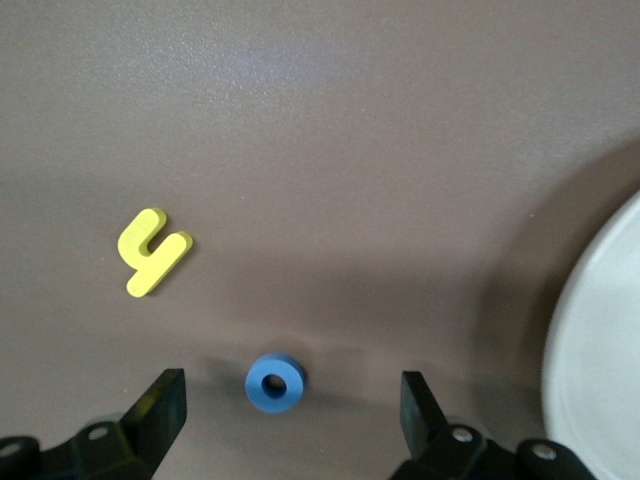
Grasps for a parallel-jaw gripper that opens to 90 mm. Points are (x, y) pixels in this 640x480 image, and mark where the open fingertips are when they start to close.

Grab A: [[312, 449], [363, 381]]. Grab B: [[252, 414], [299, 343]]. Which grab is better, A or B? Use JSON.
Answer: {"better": "B", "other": "misses"}

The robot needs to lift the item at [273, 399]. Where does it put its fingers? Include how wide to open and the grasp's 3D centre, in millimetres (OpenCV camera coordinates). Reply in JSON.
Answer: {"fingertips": [[224, 366], [327, 393]], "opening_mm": 47, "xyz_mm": [-20, 62, 171]}

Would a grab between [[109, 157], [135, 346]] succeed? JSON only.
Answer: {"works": false, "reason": "slips"}

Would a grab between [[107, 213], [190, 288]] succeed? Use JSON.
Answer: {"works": true}

